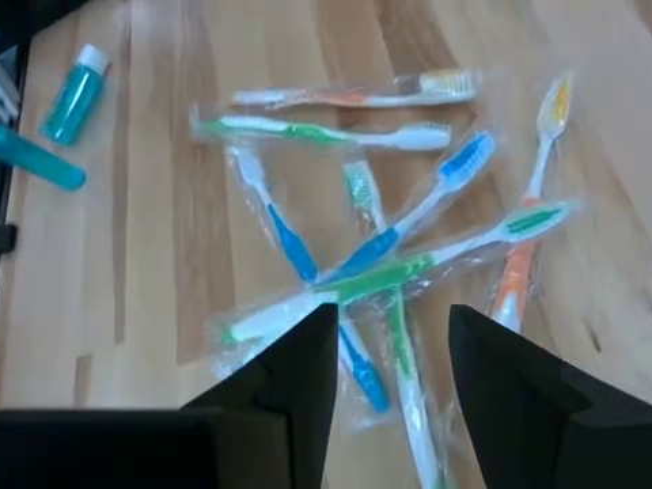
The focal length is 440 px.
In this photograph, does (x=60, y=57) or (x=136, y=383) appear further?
(x=60, y=57)

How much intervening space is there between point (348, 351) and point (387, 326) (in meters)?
0.024

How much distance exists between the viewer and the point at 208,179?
315 millimetres

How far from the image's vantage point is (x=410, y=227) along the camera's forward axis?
9.36 inches

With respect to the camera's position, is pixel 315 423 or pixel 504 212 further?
pixel 504 212

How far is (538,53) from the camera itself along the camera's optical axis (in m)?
0.239

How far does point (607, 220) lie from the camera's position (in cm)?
19.8

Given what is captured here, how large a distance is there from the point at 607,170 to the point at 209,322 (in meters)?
0.236

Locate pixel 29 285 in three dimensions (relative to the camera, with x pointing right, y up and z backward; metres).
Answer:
(-0.236, -0.033, -0.362)

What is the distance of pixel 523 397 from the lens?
0.216 ft

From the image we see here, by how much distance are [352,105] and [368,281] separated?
0.401 ft

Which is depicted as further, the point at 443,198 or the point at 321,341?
the point at 443,198

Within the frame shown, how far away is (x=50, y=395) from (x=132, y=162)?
179 mm

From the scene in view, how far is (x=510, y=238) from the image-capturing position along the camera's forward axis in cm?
21.2

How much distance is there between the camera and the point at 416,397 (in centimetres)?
20.7

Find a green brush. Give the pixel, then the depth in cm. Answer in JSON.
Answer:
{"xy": [385, 277], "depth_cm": 22.4}

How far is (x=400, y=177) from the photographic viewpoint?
25.1 centimetres

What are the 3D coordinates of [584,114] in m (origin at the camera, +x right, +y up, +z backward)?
(0.133, 0.067, -0.217)
